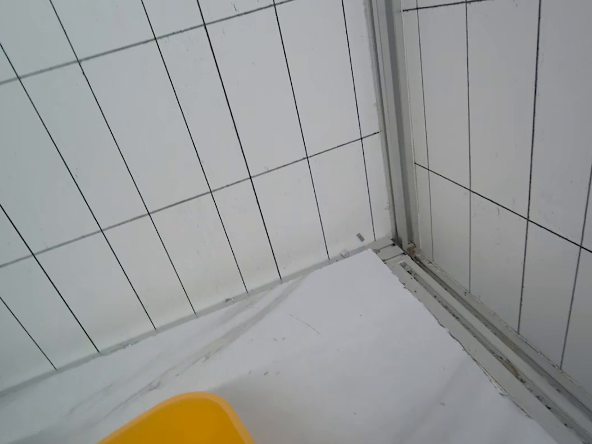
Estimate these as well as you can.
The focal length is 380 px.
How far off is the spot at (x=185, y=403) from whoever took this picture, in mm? 287mm.
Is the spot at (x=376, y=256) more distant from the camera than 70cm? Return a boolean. False
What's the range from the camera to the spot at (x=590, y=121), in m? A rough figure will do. 0.25m.
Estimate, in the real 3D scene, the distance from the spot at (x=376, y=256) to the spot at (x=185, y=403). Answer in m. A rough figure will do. 0.31m.
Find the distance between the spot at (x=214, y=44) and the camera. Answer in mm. 436mm.
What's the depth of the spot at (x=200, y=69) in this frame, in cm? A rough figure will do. 44cm.
